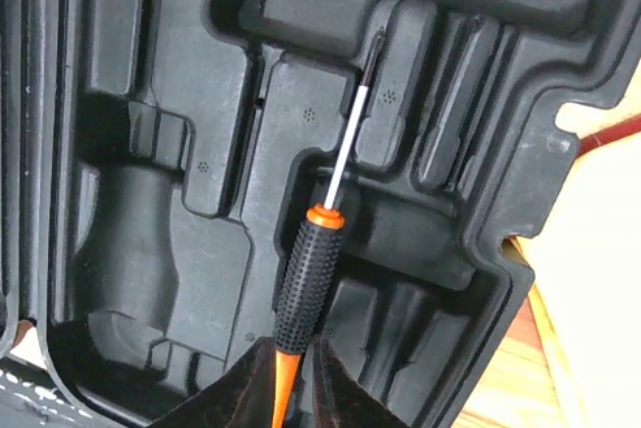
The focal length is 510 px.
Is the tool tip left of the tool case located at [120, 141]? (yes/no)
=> no
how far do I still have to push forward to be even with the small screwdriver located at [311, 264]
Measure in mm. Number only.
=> 21
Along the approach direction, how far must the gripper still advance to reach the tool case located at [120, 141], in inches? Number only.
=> 2.6
